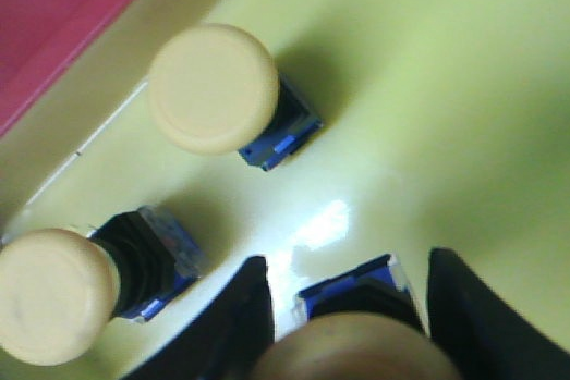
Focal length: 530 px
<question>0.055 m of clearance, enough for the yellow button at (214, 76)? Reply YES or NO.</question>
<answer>YES.</answer>
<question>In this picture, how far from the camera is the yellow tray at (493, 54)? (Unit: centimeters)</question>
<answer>About 22.4 cm from the camera.</answer>
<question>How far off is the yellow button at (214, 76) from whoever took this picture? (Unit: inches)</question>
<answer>It's about 6.1 in away.</answer>
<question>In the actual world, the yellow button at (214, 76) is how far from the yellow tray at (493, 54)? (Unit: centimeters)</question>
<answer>My estimate is 12.2 cm.</answer>
